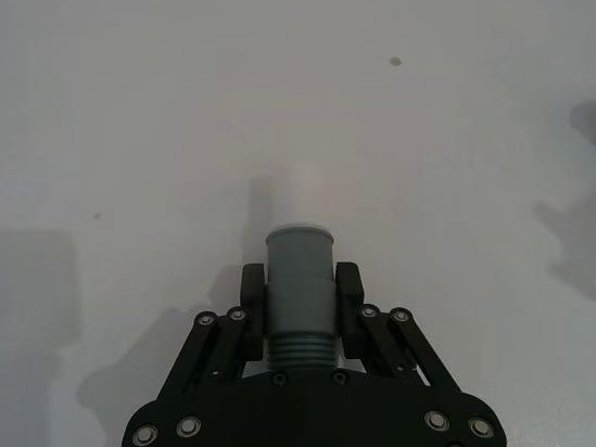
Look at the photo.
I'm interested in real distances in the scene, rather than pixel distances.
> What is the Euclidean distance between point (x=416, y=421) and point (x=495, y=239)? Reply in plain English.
Point (x=495, y=239) lies at a distance from point (x=416, y=421) of about 10.4 centimeters.
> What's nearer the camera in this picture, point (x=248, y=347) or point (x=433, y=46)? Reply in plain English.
When point (x=248, y=347) and point (x=433, y=46) are compared by distance to the camera, the closer is point (x=248, y=347).
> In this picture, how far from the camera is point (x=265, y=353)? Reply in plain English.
The range from the camera to point (x=265, y=353) is 15.0 centimeters.
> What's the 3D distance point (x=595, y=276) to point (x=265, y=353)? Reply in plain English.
The Euclidean distance from point (x=595, y=276) to point (x=265, y=353) measures 14.0 centimeters.
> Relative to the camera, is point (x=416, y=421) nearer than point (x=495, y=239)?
yes
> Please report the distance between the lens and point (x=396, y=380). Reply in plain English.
As far as I can tell, point (x=396, y=380) is 10.6 centimeters from the camera.
